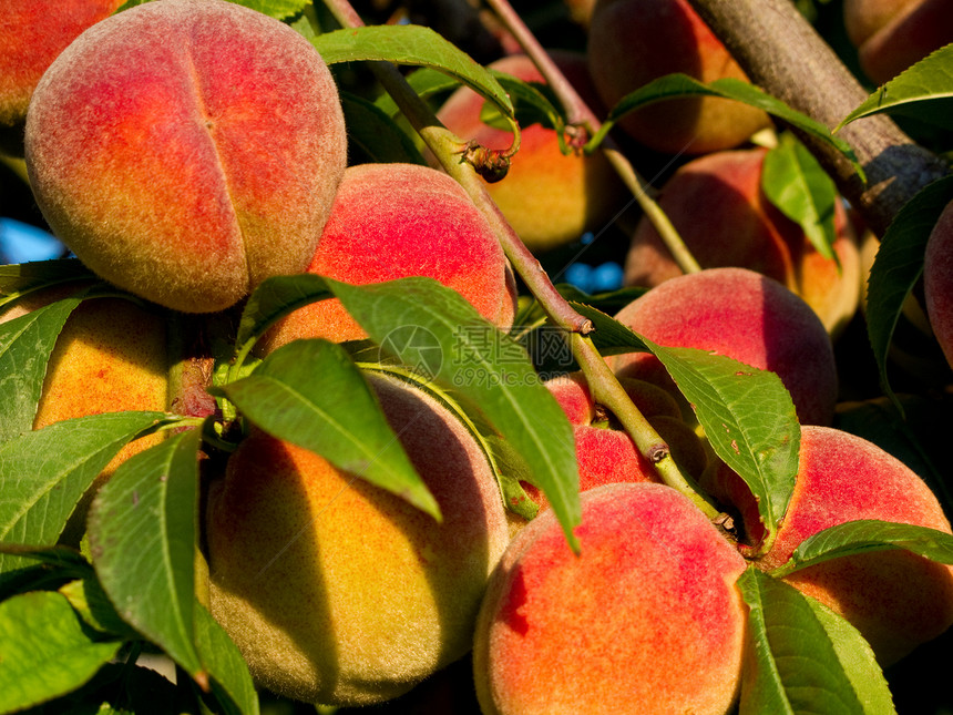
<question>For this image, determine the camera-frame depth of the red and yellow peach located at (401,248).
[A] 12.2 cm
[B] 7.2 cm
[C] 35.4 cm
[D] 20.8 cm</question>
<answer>[C]</answer>
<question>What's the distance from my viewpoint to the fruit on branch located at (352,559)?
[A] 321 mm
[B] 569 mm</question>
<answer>[A]</answer>
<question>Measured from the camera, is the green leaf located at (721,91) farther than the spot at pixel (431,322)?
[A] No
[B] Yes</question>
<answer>[B]</answer>
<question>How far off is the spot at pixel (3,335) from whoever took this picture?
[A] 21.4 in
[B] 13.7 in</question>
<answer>[B]</answer>
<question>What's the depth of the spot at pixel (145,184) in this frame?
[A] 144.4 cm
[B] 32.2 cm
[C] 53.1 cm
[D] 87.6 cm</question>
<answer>[B]</answer>
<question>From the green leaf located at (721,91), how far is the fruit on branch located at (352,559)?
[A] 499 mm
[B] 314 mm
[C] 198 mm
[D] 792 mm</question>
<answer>[C]</answer>
